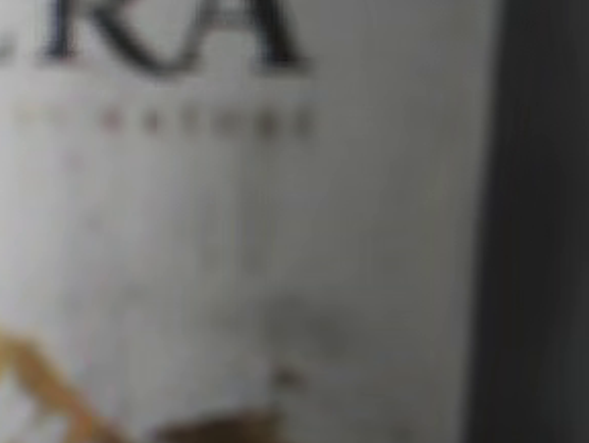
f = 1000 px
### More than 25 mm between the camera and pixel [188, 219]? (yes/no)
Yes.

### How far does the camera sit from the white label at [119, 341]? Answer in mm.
Approximately 59 mm.

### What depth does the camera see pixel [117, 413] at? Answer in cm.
Approximately 5.9 cm.

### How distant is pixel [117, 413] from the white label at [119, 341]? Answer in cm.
Approximately 0.4 cm.

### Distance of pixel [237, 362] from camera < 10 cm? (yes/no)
Yes.

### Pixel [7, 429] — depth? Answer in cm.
Approximately 5.9 cm.

